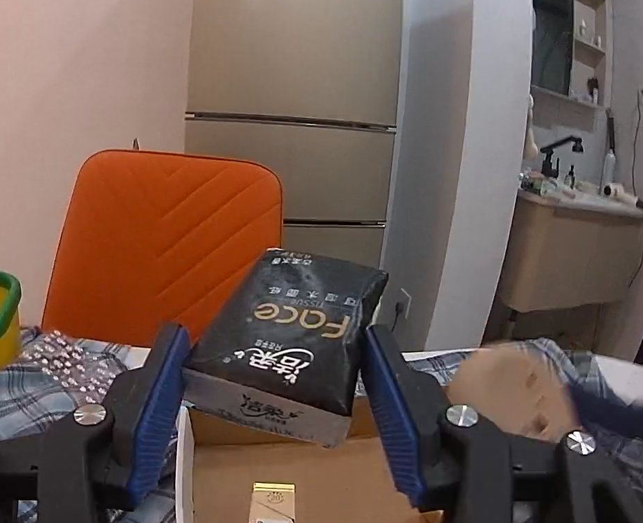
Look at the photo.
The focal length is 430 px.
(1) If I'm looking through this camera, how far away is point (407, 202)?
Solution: Depth: 1514 millimeters.
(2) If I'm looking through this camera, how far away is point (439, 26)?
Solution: Depth: 1216 millimeters.
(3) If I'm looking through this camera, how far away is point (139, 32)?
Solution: Depth: 1199 millimeters.
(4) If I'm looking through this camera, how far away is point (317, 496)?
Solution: Depth: 263 millimeters.
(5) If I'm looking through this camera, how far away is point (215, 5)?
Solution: Depth: 813 millimeters.
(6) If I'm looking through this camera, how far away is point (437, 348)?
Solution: Depth: 1376 millimeters.
